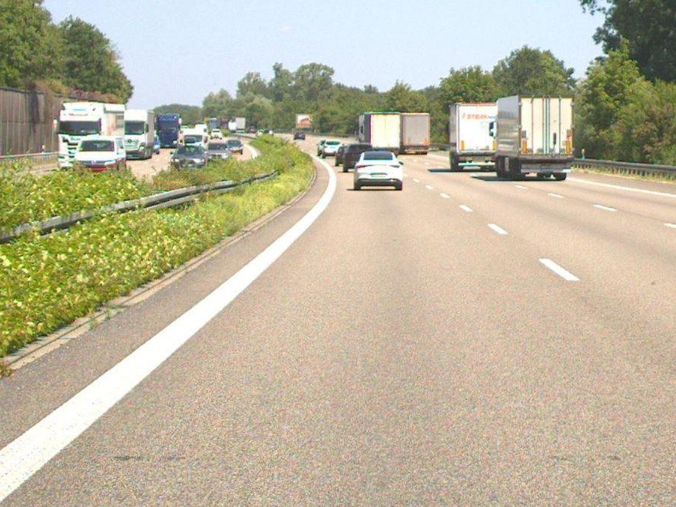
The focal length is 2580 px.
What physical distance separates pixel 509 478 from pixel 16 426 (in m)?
3.47

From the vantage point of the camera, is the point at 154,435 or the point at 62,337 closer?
the point at 154,435

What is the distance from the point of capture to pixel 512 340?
21.1 m

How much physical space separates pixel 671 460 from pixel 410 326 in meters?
9.78

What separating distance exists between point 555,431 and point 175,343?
6.60 meters

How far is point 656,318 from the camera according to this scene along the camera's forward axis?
23808 mm

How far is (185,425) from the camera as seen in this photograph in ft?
47.5

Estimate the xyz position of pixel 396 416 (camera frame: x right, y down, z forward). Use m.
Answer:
(0.34, 0.94, 14.99)

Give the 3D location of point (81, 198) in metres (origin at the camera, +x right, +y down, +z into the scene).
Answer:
(-3.22, -0.69, 32.63)

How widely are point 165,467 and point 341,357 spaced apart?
6784mm

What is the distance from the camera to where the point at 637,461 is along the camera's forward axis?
12.8m

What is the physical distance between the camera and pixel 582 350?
65.7 ft

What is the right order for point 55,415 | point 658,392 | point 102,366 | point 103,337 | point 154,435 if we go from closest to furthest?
point 154,435 → point 55,415 → point 658,392 → point 102,366 → point 103,337

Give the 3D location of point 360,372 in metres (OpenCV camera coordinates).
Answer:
(0.16, 0.82, 17.96)

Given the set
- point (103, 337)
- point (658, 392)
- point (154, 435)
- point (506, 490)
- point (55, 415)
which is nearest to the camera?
point (506, 490)

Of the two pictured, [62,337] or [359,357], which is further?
[62,337]

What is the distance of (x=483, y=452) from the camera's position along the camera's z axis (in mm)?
13223

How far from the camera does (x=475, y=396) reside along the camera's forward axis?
1621 cm

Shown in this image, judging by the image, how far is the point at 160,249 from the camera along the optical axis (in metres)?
30.8

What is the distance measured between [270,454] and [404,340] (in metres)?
8.12

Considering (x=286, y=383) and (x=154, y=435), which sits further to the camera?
(x=286, y=383)

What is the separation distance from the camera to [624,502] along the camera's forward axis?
11.3 m

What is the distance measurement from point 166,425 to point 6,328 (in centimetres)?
413
